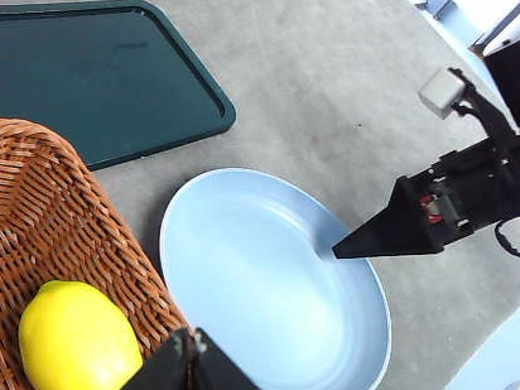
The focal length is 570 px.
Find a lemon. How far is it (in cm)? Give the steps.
Pixel: (81, 348)
Endpoints: (33, 385), (114, 304)
Apparent size = sqrt((114 - 33)**2 + (385 - 304)**2) = 115 px
Real size ~ 5.6 cm
Depth = focal length * real size / apparent size = 570 * 5.6 / 115 = 27.8 cm
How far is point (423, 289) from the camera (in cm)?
53.9
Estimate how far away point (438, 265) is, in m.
0.572
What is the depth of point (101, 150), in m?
0.436
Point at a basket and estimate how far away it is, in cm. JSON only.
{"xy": [5, 169], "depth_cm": 34.2}
